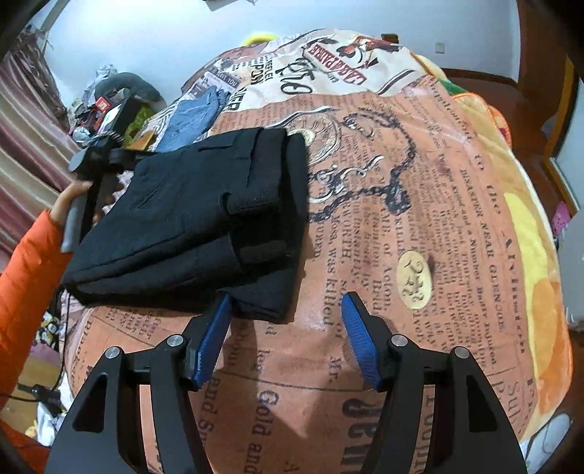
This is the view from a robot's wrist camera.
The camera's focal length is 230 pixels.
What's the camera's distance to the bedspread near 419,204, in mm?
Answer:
173 millimetres
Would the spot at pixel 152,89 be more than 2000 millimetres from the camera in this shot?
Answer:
No
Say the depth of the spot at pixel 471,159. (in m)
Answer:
0.187 metres
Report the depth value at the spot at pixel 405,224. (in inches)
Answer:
6.2 inches
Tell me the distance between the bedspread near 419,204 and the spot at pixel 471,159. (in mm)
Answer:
121 millimetres
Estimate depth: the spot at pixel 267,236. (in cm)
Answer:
13.2 centimetres
